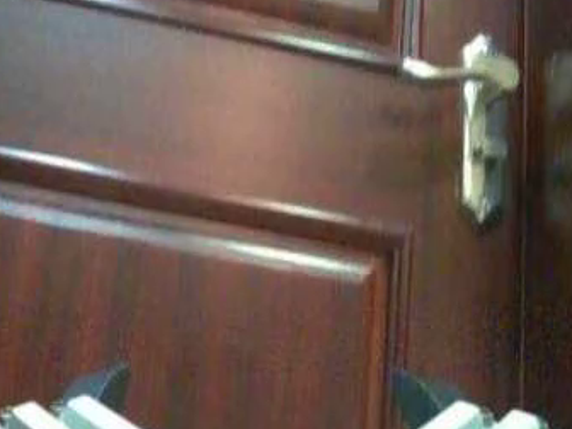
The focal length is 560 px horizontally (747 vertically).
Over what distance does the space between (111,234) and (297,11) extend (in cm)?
25.6

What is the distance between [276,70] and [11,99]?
10.28 inches

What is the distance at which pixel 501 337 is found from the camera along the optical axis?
0.56 meters

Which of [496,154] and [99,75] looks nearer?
[99,75]

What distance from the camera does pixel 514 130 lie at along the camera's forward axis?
0.59 metres

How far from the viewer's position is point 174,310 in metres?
0.51

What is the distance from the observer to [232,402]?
1.672 feet

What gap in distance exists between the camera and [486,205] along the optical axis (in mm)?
573

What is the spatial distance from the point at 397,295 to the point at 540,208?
154mm

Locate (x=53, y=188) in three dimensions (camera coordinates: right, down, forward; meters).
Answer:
(-0.220, -0.019, 0.503)

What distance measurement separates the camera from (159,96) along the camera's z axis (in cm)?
53.3

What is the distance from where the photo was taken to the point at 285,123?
1.818 feet

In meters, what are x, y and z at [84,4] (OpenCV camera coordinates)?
(-0.203, -0.158, 0.533)

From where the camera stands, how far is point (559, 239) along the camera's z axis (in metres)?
0.54

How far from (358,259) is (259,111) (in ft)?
0.48

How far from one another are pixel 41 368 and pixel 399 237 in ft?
1.15

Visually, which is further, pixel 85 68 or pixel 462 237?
pixel 462 237

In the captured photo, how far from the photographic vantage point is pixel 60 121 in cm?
51.1

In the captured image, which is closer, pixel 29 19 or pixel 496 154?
pixel 29 19

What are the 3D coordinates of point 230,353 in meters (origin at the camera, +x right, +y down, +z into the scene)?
(-0.053, 0.097, 0.515)

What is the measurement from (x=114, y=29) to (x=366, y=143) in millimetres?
267
